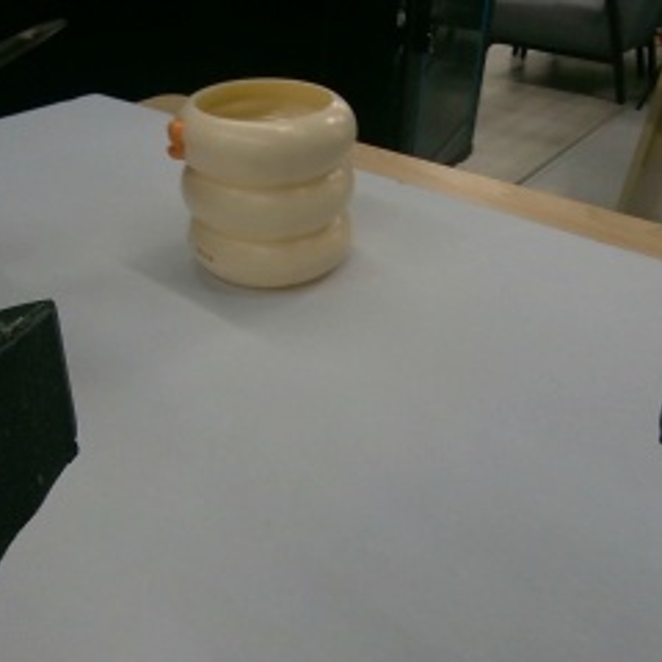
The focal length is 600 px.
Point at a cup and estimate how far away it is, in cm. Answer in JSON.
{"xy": [268, 180], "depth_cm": 31.5}
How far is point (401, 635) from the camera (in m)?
0.20
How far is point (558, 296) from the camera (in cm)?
35.9
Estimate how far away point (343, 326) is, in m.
0.33
